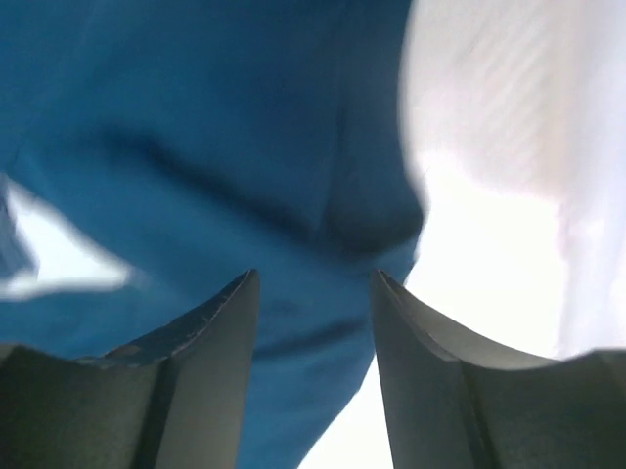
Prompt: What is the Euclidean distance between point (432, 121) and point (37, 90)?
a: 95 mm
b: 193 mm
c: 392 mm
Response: b

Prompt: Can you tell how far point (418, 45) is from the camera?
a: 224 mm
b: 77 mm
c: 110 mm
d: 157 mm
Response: d

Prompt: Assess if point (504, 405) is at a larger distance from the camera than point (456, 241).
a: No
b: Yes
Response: a

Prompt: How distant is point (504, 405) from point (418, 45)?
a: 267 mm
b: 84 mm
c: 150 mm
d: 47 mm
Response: c

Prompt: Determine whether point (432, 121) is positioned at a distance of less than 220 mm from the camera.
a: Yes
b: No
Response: a

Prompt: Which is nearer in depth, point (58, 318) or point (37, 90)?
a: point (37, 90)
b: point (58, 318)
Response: a

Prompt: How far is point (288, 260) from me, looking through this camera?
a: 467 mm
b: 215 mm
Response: b

